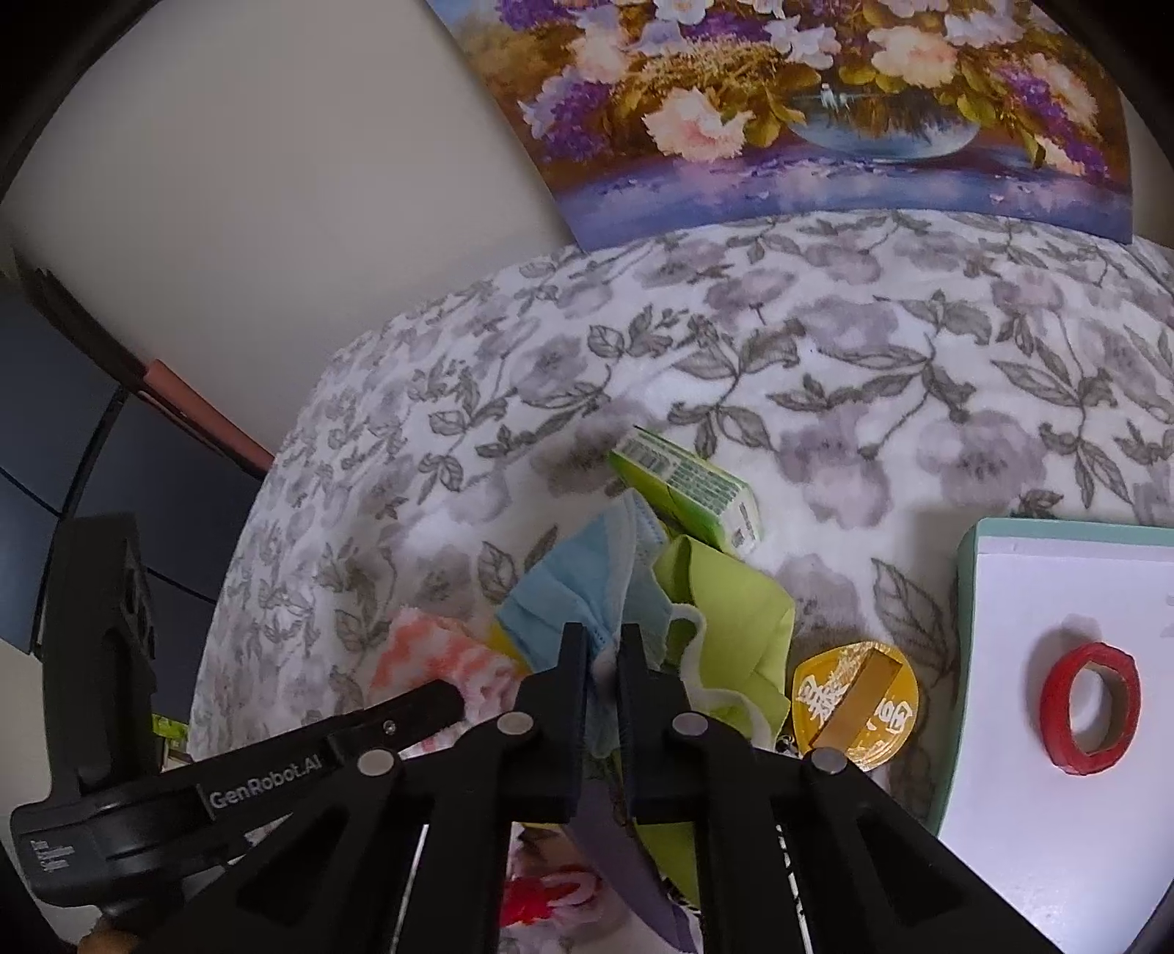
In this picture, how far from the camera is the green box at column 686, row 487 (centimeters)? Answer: About 17.4 cm from the camera.
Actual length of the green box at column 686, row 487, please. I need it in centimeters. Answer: Roughly 7.6 cm at its longest.
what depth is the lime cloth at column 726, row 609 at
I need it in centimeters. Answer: The camera is 14.9 cm from the lime cloth at column 726, row 609.
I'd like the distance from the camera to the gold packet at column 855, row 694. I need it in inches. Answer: It's about 5.4 in away.
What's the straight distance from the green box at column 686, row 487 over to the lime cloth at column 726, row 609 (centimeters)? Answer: Straight line: 5.1 cm.
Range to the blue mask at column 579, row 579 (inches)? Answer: Approximately 6.7 in.
